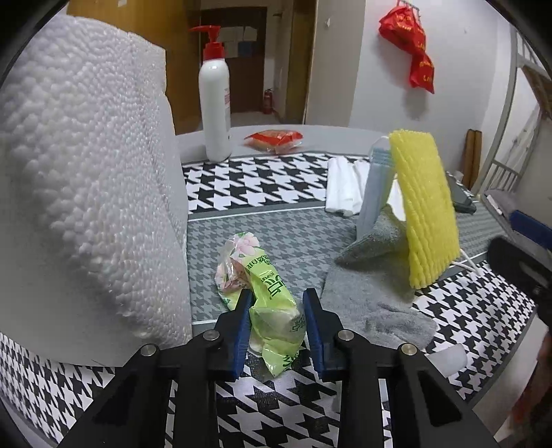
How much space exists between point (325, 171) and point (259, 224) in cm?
13.7

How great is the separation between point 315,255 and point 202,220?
0.361 feet

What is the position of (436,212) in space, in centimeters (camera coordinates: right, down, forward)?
(11.8, -1.1, 12.4)

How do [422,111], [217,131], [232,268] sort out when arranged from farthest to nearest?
1. [422,111]
2. [217,131]
3. [232,268]

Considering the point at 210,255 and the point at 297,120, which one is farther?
the point at 297,120

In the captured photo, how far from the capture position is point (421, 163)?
119mm

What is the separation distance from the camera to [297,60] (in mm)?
1978

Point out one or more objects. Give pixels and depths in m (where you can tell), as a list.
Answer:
- blue face mask (376, 182): 0.144 m
- green tissue pack (272, 310): 0.098 m
- big white foam block (86, 172)
- houndstooth cloth (262, 182): 0.247 m

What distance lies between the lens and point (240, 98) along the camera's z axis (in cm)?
317.3

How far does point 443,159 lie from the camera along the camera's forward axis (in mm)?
1431

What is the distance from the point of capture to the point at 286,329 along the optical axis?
96mm

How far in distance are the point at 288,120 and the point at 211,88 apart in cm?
265.9

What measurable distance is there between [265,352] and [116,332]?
0.075 metres

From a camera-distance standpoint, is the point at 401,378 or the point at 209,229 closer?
the point at 401,378

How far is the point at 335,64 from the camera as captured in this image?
113.8 cm

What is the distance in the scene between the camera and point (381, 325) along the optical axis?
0.102 m

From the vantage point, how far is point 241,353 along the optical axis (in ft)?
0.240

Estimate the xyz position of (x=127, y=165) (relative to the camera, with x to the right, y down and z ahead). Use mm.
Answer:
(-55, -23, 63)
